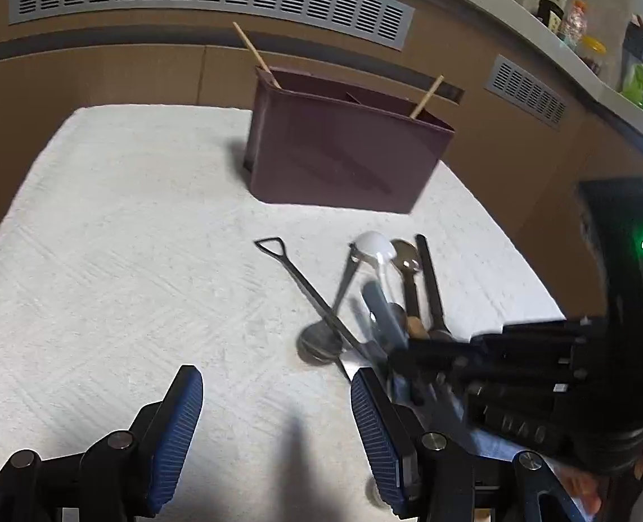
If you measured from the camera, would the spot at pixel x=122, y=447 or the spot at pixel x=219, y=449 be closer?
The spot at pixel x=122, y=447
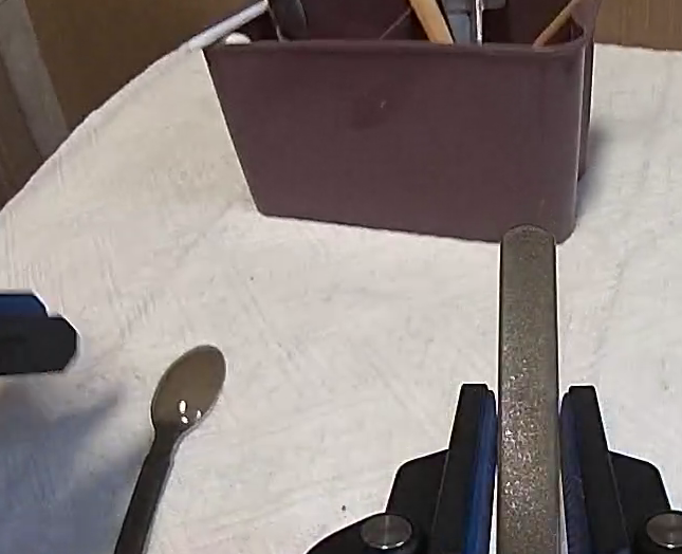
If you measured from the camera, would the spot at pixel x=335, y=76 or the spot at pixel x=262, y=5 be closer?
The spot at pixel x=335, y=76
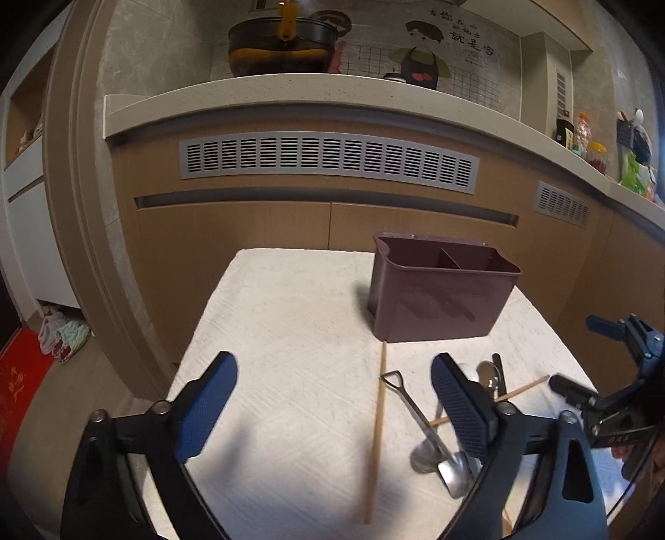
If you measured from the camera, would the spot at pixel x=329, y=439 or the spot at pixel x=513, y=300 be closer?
The spot at pixel x=329, y=439
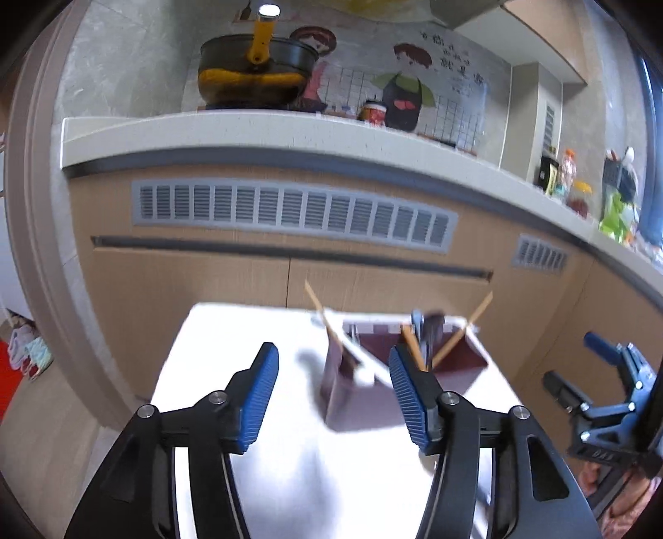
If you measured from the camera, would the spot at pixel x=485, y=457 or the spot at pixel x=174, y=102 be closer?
The spot at pixel x=485, y=457
